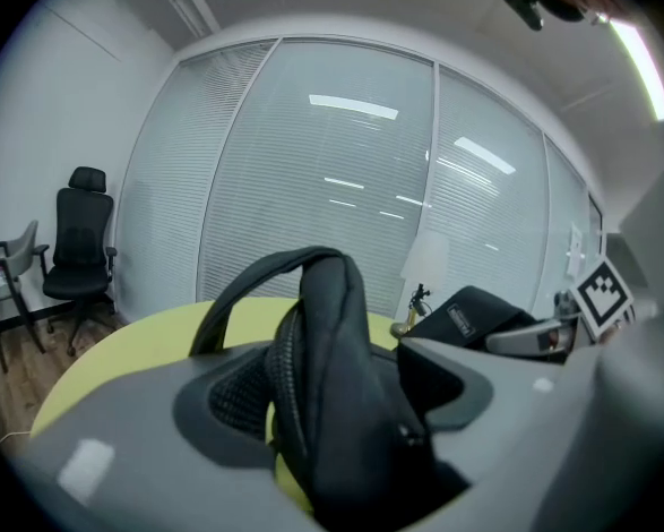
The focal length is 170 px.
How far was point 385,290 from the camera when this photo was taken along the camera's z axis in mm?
800

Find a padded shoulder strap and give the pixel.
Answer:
(334,352)

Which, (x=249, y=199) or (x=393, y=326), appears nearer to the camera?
(x=393, y=326)

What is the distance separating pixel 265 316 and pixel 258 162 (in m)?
0.744

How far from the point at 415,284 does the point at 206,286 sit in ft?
3.655

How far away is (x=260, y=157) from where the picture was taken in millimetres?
745

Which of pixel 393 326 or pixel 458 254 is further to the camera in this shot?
pixel 458 254

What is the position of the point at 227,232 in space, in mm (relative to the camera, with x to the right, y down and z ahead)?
(-539, -168, 795)

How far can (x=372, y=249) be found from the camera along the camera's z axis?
30.86 inches

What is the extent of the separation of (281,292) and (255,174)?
2.007 ft

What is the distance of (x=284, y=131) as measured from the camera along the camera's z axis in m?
0.725

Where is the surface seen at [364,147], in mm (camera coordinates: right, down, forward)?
(162, -585, 727)

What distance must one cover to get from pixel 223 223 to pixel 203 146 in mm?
527

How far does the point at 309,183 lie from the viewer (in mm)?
757

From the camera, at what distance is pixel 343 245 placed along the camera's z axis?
30.95 inches

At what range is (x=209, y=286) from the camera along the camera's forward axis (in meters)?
0.835

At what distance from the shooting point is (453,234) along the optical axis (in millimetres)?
760
